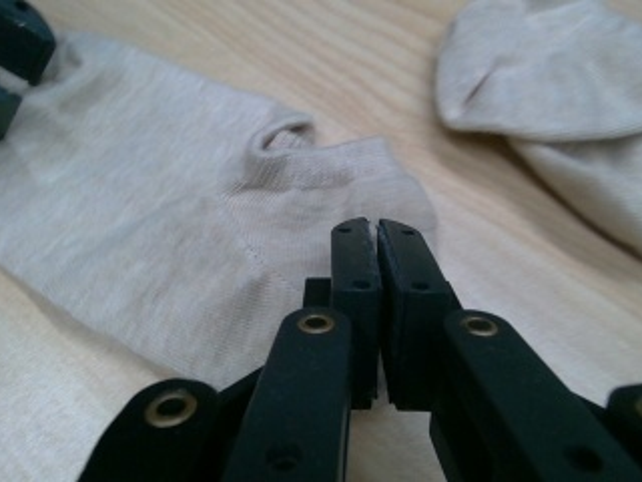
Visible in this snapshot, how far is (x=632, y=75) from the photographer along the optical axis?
13.1 centimetres

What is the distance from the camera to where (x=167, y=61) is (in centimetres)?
15.2

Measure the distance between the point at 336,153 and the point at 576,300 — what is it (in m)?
0.076

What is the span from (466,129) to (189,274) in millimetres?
89

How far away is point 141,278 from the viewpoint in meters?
0.096

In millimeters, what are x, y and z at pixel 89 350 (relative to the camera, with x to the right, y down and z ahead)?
(-56, 26, 107)

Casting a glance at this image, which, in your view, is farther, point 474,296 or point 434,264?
point 474,296

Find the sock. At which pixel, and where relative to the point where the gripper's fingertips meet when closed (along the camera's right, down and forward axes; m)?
[163,221], offset (-0.049, -0.011, -0.010)

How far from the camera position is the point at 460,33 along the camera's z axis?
0.461ft

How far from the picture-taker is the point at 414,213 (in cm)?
10.8

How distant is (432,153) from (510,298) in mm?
51

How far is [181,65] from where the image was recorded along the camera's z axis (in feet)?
0.509

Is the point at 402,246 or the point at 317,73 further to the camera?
the point at 317,73

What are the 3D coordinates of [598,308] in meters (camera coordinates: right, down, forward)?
(0.075, 0.018, 0.115)

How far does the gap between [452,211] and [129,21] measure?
0.139 meters

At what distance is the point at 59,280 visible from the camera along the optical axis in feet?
0.368

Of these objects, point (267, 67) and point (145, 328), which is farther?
point (267, 67)

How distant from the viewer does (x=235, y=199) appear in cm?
10.4
